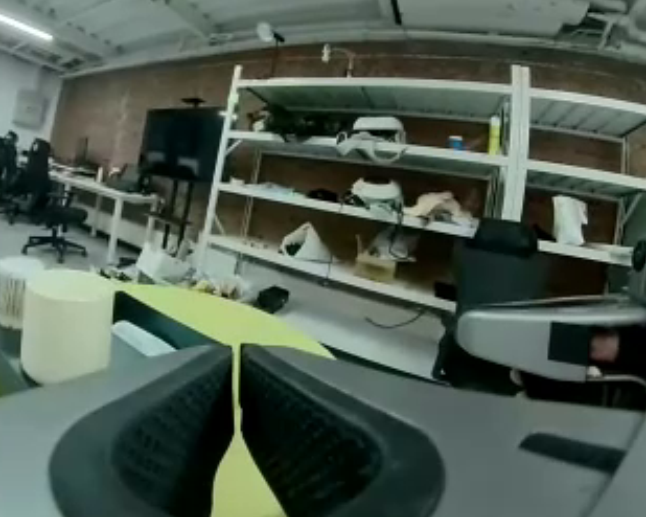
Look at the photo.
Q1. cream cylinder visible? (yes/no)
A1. yes

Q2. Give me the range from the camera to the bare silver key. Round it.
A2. no bare silver key visible

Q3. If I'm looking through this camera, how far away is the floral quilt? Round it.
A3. no floral quilt in view

